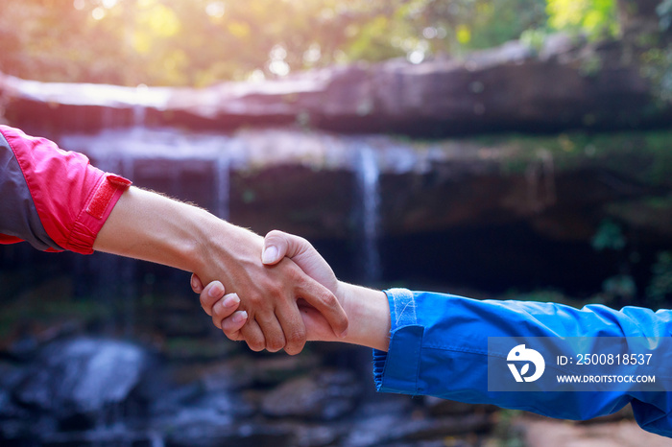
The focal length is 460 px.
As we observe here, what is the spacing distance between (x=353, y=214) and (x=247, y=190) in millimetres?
1705

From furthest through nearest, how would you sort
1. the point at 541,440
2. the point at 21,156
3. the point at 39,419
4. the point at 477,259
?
the point at 477,259 > the point at 39,419 > the point at 541,440 > the point at 21,156

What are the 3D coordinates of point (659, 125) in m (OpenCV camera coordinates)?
(5.15, -1.57, 7.38)

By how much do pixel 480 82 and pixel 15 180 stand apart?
24.3 feet

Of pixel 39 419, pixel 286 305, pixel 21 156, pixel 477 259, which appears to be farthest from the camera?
pixel 477 259

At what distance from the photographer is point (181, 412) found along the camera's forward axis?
5965mm

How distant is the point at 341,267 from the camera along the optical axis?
8.58m

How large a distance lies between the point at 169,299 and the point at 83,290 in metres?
1.48

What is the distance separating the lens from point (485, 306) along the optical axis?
1.34 metres

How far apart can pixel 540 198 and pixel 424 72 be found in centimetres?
273

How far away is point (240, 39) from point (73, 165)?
16.8 m

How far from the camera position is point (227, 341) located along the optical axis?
704 centimetres

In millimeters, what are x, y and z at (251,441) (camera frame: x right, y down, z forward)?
(-941, 2419, 5129)

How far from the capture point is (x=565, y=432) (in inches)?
181

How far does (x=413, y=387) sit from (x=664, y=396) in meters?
0.65

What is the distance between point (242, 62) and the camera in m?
16.7

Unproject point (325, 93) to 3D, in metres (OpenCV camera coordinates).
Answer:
(-0.17, -2.14, 7.61)

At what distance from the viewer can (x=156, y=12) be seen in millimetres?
17062

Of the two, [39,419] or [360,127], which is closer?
[39,419]

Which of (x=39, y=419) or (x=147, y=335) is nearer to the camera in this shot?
(x=39, y=419)

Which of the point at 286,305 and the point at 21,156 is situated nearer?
the point at 21,156

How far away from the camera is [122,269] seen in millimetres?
7621

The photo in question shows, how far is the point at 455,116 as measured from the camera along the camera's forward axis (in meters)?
7.72
